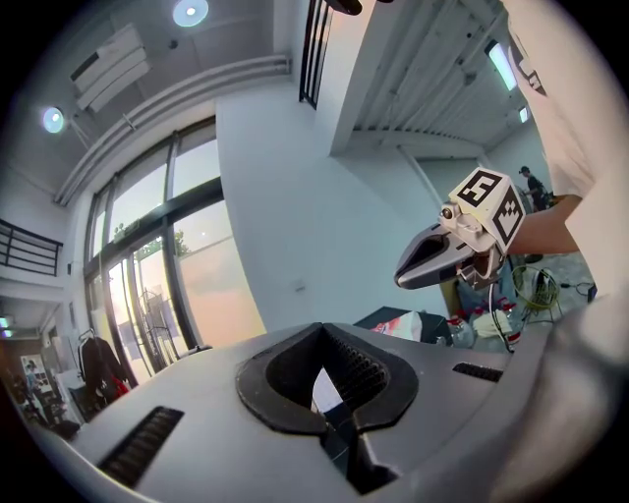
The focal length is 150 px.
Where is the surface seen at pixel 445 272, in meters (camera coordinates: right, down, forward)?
(0.162, 0.028, 0.153)

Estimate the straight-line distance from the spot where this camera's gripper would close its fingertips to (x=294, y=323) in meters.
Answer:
1.124

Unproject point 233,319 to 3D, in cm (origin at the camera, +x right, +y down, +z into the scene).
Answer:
(-87.0, 71.6, 133.7)

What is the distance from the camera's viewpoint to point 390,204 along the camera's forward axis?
1.466 meters

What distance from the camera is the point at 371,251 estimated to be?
4.306ft

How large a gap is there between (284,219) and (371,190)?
95.6 cm

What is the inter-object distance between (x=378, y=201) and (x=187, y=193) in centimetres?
228.8

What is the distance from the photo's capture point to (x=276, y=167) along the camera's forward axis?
1.367m

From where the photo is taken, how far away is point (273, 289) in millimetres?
1123

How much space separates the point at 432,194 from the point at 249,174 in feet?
7.336

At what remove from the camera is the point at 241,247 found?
1.155 metres

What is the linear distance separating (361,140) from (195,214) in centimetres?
223.2

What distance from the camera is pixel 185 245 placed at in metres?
1.420

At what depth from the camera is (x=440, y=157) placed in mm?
2160

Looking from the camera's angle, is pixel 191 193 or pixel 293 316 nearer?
pixel 293 316

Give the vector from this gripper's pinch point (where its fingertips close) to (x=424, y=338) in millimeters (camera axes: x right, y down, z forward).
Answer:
(399, 284, 339)

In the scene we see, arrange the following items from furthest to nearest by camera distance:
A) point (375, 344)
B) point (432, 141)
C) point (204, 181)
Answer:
1. point (432, 141)
2. point (204, 181)
3. point (375, 344)

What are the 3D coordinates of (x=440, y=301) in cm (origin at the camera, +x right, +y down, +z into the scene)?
(134.8, 55.5, 131.0)

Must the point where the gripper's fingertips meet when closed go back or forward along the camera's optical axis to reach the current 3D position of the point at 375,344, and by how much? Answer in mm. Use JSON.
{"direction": "back", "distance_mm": 41}

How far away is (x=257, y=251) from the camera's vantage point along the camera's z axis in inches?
46.04

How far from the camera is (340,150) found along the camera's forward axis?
149.0 cm

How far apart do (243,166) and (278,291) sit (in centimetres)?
129.3

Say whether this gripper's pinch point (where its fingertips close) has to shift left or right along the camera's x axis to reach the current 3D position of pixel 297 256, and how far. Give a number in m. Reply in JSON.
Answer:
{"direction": "left", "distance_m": 0.174}

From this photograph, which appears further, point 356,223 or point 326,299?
point 356,223

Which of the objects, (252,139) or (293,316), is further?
(252,139)

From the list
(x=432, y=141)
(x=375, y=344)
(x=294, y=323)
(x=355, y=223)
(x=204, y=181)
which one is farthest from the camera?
(x=432, y=141)

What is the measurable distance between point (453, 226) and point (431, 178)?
2705 mm
